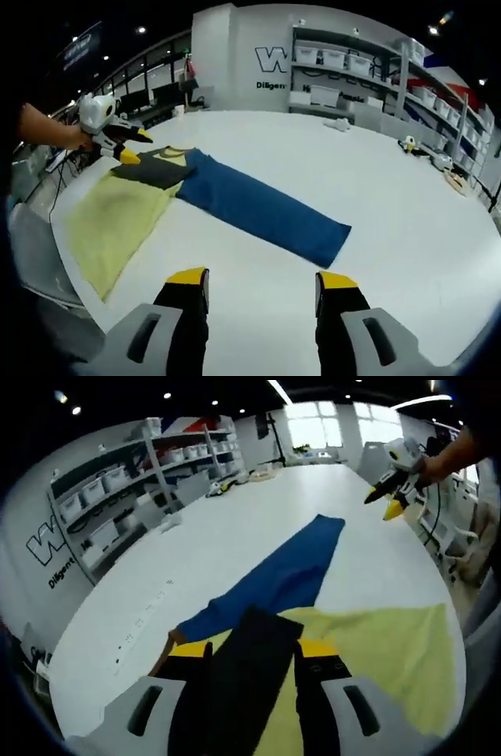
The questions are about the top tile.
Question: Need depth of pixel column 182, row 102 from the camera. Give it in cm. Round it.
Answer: about 225 cm

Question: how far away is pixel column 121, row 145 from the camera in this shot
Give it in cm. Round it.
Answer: about 24 cm

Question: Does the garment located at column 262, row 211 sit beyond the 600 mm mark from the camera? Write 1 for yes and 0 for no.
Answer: 0

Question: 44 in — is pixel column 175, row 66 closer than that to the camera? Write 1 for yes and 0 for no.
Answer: 0

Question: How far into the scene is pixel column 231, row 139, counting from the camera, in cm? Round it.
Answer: about 53 cm

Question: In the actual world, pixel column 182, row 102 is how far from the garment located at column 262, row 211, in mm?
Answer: about 2872 mm

